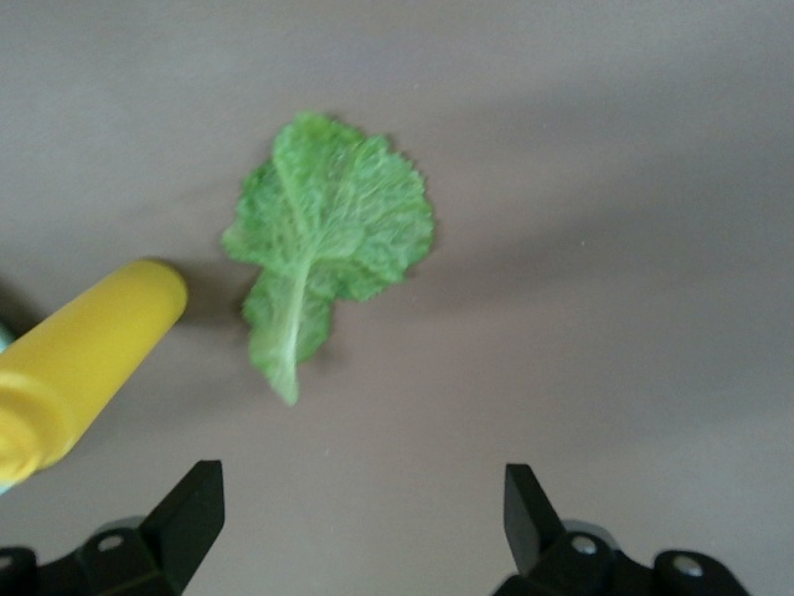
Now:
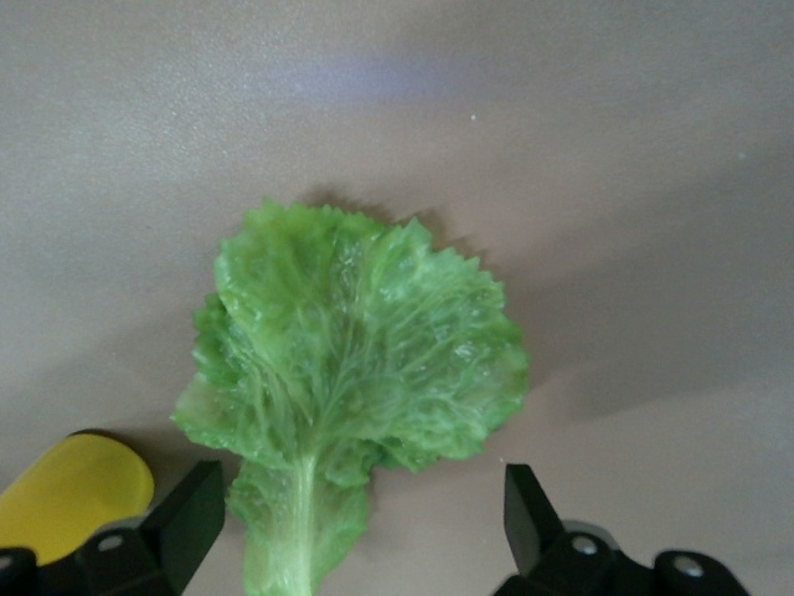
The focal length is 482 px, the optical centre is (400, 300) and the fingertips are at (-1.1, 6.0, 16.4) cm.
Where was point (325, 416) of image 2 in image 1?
[317, 244]
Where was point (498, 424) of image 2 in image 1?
[413, 261]
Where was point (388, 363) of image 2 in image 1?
[357, 217]
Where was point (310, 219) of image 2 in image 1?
[325, 126]
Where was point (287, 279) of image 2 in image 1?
[309, 157]
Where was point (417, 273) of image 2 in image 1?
[379, 163]
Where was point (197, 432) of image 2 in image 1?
[235, 252]
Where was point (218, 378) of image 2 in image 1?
[250, 223]
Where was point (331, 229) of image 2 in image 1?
[334, 135]
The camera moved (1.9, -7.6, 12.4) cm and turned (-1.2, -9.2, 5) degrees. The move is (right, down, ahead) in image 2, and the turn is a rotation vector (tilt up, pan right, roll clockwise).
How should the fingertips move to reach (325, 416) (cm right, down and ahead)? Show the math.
Match in image 1: (317, 244)
Lens distortion: small
Corrected for the turn = (317, 244) rotated by (1.2, 9.2, -5) degrees = (390, 239)
Shift in y = 239 - 416 = -177 px
Pixels from centre = 239 - 300 = -61 px
Depth = (focal length * move down - pixels from centre * move ahead) / shift = (482 * (-7.6) - (-61) * 12.4) / (-177) = (-3663.2 - (-756.4)) / (-177) = -2906.8 / (-177) = 16.4 cm
Right of the camera = (x - centre x) * depth / focal length = (325 - 400) * 16.4 / 482 = -2.6 cm
Down from the camera = (y - centre y) * depth / focal length = (416 - 300) * 16.4 / 482 = 3.9 cm
Offset = (right, down, depth) - fingertips = (-2.6, 3.9, 16.4) - (-1.1, 6.0, 16.4) = (-1.5, -2.1, 0.0) cm
Is that point where the fingertips would close? no
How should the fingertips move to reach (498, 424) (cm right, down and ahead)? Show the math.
Match in image 1: (413, 261)
Lens distortion: small
Corrected for the turn = (413, 261) rotated by (1.2, 9.2, -5) degrees = (487, 246)
Shift in y = 246 - 424 = -178 px
Pixels from centre = 246 - 300 = -54 px
Depth = (focal length * move down - pixels from centre * move ahead) / shift = (482 * (-7.6) - (-54) * 12.4) / (-178) = (-3663.2 - (-669.6)) / (-178) = -2993.6 / (-178) = 16.8 cm
Right of the camera = (x - centre x) * depth / focal length = (498 - 400) * 16.8 / 482 = 3.4 cm
Down from the camera = (y - centre y) * depth / focal length = (424 - 300) * 16.8 / 482 = 4.3 cm
Offset = (right, down, depth) - fingertips = (3.4, 4.3, 16.8) - (-1.1, 6.0, 16.4) = (4.5, -1.7, 0.4) cm
Is that point where the fingertips would close? maybe
